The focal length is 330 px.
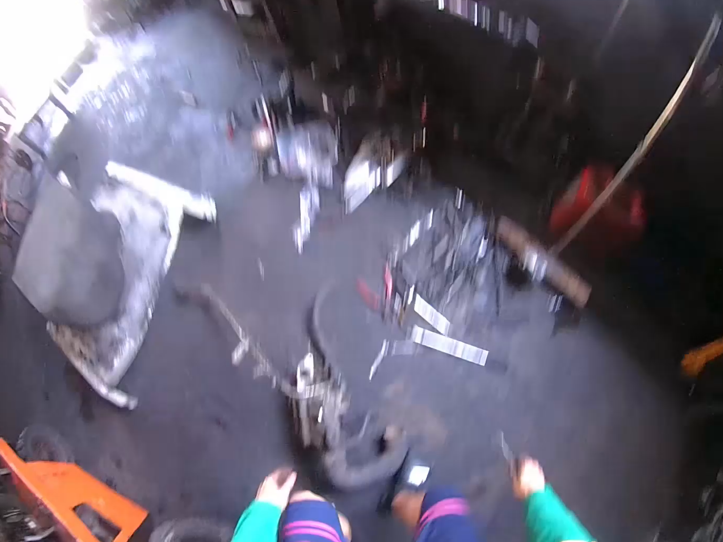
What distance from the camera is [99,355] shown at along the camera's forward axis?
1.011 m

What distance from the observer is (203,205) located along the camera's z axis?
1280 mm

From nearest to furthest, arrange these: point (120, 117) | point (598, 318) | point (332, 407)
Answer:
point (332, 407), point (598, 318), point (120, 117)

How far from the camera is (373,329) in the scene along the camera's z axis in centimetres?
120.4

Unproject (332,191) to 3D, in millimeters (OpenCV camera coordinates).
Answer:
(-122, -339, 1359)

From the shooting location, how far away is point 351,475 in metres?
0.958

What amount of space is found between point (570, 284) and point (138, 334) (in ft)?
5.781

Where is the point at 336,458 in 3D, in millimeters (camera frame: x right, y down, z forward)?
(-78, 632, 965)

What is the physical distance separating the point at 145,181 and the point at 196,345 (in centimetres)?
77.0

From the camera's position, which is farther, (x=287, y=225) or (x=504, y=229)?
(x=287, y=225)

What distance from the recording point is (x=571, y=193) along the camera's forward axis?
1.050m

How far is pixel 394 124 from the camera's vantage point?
4.483 ft

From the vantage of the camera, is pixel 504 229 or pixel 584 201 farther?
pixel 504 229

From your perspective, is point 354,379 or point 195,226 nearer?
point 354,379

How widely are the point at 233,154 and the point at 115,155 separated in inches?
42.08

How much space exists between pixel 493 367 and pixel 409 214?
70.9 centimetres

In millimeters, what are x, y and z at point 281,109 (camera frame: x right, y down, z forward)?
(-398, -816, 1461)

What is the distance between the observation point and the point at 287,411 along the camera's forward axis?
1.117 m

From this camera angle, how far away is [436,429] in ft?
3.663

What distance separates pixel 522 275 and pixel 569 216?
0.308 m

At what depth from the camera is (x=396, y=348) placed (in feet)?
3.979

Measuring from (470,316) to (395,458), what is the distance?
0.612 metres

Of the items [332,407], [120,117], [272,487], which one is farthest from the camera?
[120,117]
